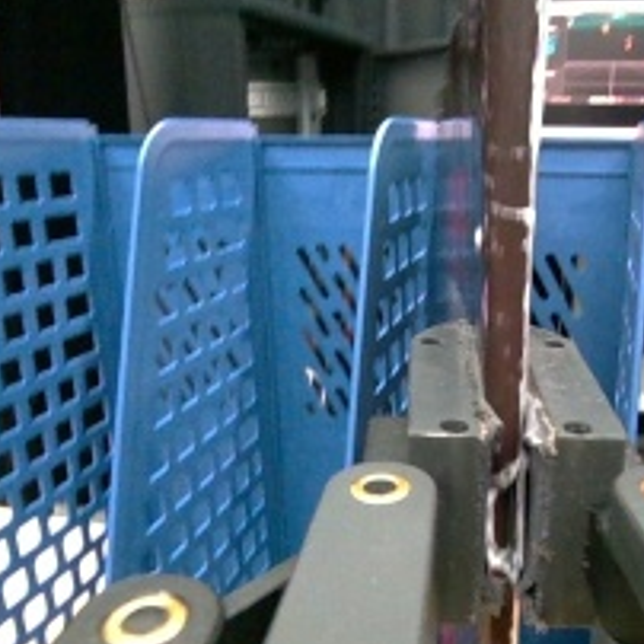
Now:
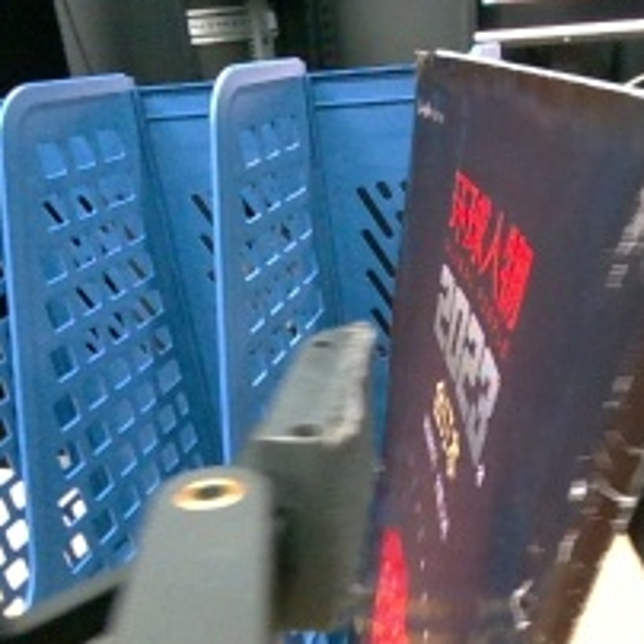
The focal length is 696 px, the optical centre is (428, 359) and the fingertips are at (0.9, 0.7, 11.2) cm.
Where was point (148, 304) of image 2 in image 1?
[232, 356]
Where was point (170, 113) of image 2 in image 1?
[288, 164]
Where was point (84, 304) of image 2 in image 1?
[185, 348]
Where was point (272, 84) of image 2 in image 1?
[418, 142]
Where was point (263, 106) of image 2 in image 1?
[408, 163]
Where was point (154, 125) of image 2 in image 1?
[269, 176]
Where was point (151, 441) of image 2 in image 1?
[225, 500]
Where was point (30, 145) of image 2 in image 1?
[164, 180]
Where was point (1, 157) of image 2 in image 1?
[138, 189]
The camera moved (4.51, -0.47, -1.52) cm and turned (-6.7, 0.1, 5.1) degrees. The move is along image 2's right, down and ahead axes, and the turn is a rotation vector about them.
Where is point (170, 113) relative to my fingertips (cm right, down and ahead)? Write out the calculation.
In image 1: (288, 164)
Lens distortion: small
Without the rotation = (288, 164) rotated by (6.7, -0.1, -5.1) degrees = (260, 87)
Parallax in x = 260 − 170 = 90 px
Pixels from centre = 260 − 428 = -168 px
Depth = (focal length × move right − pixels from centre × move ahead) ÷ parallax = (696 × 4.51 − (-168) × (-1.52)) ÷ 90 = (3138.96 − 255.36) ÷ 90 = 2883.6 ÷ 90 = 32.0 cm
Right of the camera ≈ -12.0 cm
Down from the camera ≈ -11.4 cm
From the fingertips = (right, down, depth) − fingertips = (-12.0, -11.4, 32.0) − (0.9, 0.7, 11.2) = (-12.9, -12.1, 20.8) cm
Between the fingers? no
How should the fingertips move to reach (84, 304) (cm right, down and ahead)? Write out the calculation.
In image 1: (185, 348)
Lens distortion: small
Without the rotation = (185, 348) rotated by (6.7, -0.1, -5.1) degrees = (178, 288)
Parallax in x = 178 − 84 = 94 px
Pixels from centre = 178 − 428 = -250 px
Depth = (focal length × move right − pixels from centre × move ahead) ÷ parallax = (696 × 4.51 − (-250) × (-1.52)) ÷ 94 = (3138.96 − 380) ÷ 94 = 2758.96 ÷ 94 = 29.4 cm
Right of the camera ≈ -14.7 cm
Down from the camera ≈ -2.4 cm
From the fingertips = (right, down, depth) − fingertips = (-14.7, -2.4, 29.4) − (0.9, 0.7, 11.2) = (-15.6, -3.1, 18.2) cm
Between the fingers? no
